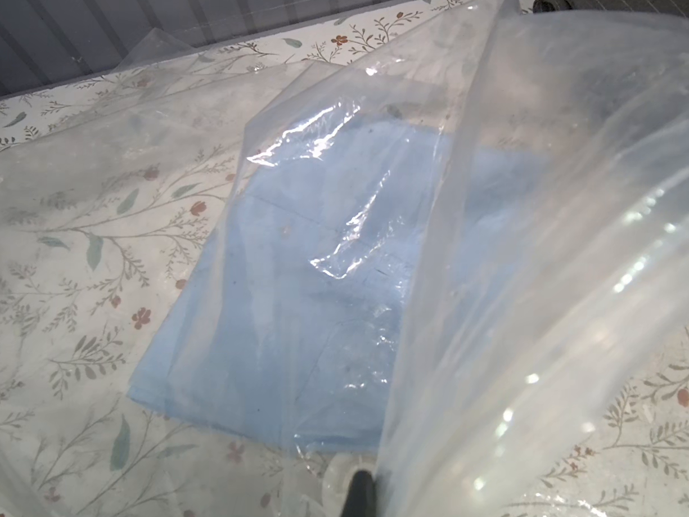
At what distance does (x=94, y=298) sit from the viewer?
0.337 metres

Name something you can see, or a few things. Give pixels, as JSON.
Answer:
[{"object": "light-blue folded garment", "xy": [298, 302]}]

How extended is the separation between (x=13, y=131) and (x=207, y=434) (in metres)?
0.433

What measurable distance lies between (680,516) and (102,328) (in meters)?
0.418

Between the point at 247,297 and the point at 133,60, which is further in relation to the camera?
the point at 133,60

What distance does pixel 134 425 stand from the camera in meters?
0.277

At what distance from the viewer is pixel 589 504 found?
0.208 m

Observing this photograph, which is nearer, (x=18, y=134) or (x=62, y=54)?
(x=18, y=134)

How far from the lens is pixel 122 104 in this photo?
46.0 centimetres

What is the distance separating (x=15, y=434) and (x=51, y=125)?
0.328m

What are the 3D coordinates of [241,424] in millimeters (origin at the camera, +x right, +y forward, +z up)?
(-68, 254, -104)

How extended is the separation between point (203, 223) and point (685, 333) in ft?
1.271

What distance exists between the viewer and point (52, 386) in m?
0.304

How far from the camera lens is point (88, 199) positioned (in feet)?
1.298

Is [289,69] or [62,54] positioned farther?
[62,54]

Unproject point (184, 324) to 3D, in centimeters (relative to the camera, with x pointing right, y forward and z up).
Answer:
(-11.7, 28.7, -4.6)

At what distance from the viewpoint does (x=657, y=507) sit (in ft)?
0.662

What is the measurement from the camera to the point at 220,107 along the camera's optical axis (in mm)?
431
